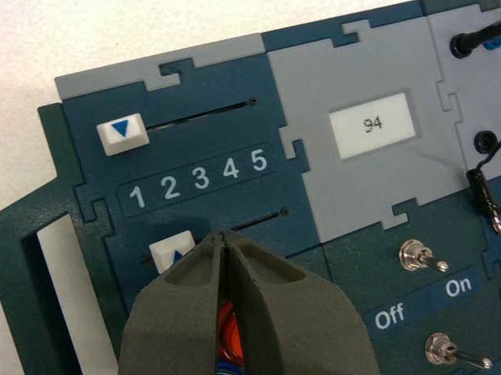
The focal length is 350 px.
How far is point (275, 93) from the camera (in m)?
0.17
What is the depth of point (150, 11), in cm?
25.0
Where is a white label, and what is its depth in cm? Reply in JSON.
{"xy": [371, 125], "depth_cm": 18.4}
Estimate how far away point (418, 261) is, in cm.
18.1
